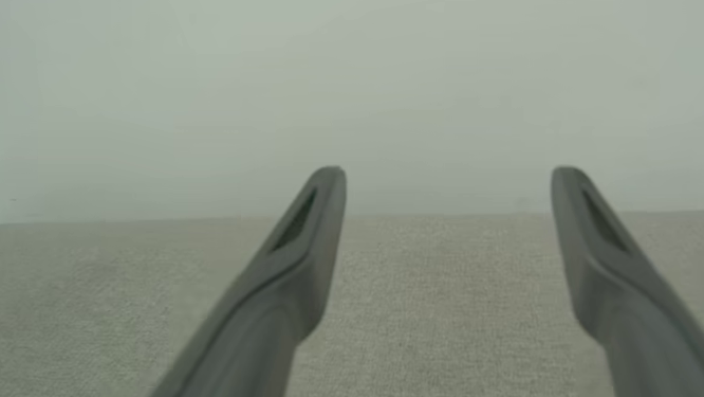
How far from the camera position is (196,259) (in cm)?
46.7

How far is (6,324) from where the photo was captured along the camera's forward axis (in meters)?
0.424

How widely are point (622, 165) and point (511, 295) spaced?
343mm

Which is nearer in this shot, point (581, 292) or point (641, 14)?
point (581, 292)

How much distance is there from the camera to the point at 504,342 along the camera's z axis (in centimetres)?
31.3

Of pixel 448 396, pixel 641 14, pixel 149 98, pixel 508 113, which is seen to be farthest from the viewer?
pixel 149 98

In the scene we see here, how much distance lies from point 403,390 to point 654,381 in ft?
0.818

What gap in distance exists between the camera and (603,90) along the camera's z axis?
556 millimetres

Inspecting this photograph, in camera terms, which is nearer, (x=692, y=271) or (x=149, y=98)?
(x=692, y=271)

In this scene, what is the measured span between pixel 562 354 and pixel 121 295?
0.327 meters

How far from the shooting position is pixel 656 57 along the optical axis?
524 millimetres

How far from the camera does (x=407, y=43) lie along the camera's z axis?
59.2cm

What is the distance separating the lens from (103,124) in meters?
0.749

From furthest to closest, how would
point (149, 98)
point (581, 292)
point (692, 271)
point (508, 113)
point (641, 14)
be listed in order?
point (149, 98), point (508, 113), point (641, 14), point (692, 271), point (581, 292)

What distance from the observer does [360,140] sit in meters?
0.662

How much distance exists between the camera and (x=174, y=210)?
785 mm

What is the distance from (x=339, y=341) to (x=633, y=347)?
0.285m

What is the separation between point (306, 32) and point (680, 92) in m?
0.446

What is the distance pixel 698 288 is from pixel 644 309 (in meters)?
0.325

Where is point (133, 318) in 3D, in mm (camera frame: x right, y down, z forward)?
(-152, 84, 404)

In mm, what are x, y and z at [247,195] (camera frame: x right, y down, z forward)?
(-138, -6, 743)

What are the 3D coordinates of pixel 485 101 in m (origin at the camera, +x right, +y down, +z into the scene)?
(0.160, -0.117, 0.598)

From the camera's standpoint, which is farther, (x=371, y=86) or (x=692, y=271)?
(x=371, y=86)
